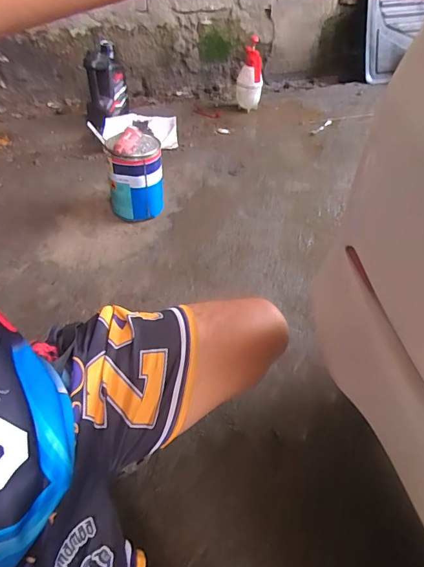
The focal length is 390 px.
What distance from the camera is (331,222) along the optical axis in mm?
1222

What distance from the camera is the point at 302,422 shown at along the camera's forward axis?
78.0 cm

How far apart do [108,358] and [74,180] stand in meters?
1.005

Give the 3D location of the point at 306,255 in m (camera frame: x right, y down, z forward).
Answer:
(0.277, -0.083, 1.152)

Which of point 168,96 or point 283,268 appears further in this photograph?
point 168,96

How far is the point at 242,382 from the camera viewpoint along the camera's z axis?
58.7cm

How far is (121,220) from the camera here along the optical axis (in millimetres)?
1222

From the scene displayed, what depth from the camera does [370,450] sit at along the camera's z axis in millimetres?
710

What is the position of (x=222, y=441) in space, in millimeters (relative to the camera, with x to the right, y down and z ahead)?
(21, 304, 762)

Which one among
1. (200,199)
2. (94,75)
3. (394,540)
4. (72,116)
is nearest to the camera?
(394,540)

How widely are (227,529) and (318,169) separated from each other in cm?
122.3

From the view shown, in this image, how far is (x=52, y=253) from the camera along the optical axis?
1.103m

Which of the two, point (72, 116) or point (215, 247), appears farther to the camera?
point (72, 116)

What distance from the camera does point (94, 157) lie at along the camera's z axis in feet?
4.687

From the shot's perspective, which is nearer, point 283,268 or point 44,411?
point 44,411

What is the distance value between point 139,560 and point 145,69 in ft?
6.371

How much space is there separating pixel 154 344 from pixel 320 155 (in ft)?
4.184

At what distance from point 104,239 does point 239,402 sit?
2.006 ft

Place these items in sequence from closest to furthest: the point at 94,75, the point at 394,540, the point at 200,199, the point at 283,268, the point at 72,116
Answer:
1. the point at 394,540
2. the point at 283,268
3. the point at 200,199
4. the point at 94,75
5. the point at 72,116

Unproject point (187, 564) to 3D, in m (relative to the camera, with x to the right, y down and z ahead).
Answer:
(-0.039, 0.442, 0.622)

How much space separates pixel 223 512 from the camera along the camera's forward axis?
66.9 cm

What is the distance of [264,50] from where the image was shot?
6.595ft

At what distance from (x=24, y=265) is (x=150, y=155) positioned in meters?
0.455
